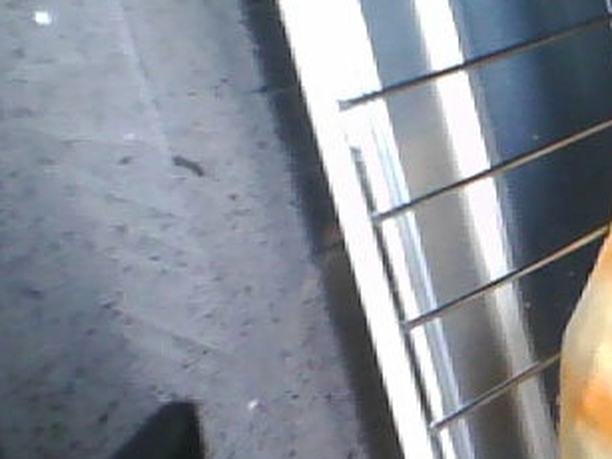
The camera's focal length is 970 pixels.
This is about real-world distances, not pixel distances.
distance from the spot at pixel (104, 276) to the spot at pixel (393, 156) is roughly 8cm
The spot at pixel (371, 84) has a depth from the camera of 26cm.
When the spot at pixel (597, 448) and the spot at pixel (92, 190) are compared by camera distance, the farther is the spot at pixel (92, 190).
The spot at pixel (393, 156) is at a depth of 26cm.
